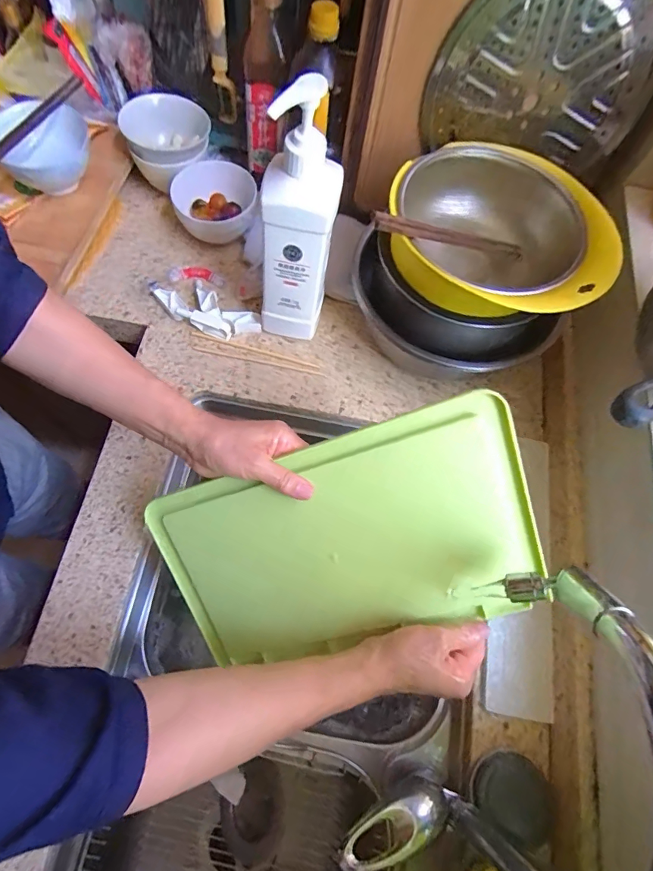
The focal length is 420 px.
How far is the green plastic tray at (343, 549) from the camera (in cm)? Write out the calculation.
Edge pixels: (183, 599), (527, 484)
Real span ~ 35.3 cm
Apparent span = sqrt((527 - 183)**2 + (599 - 484)**2) = 363 px
Distance from the camera = focal length * real span / apparent span = 420 * 35.3 / 363 = 40.8 cm
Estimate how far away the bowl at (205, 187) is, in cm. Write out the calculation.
Edge pixels: (169, 198), (258, 198)
Real span ~ 13.6 cm
Apparent span = 258 - 169 = 89 px
Distance from the camera = focal length * real span / apparent span = 420 * 13.6 / 89 = 64.2 cm
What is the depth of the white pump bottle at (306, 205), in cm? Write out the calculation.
Edge pixels: (311, 72), (289, 338)
Real span ~ 31.2 cm
Apparent span = sqrt((311 - 289)**2 + (338 - 72)**2) = 267 px
Distance from the camera = focal length * real span / apparent span = 420 * 31.2 / 267 = 49.1 cm
